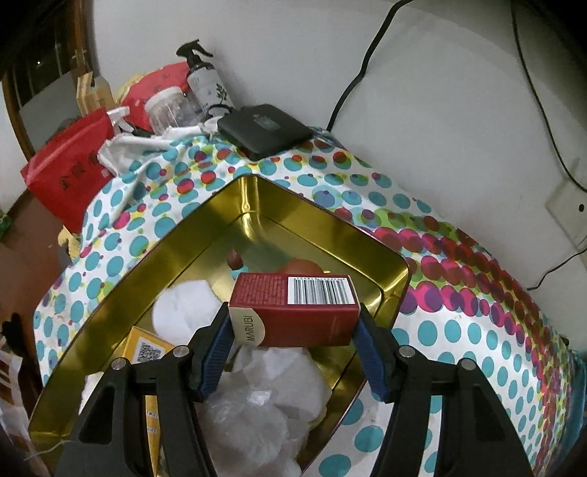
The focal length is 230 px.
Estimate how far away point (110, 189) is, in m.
0.22
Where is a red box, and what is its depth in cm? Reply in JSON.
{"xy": [272, 308], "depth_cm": 9.7}
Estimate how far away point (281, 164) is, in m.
0.27
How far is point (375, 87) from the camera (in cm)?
21.1
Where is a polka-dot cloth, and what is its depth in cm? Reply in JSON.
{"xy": [463, 305], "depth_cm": 18.8}
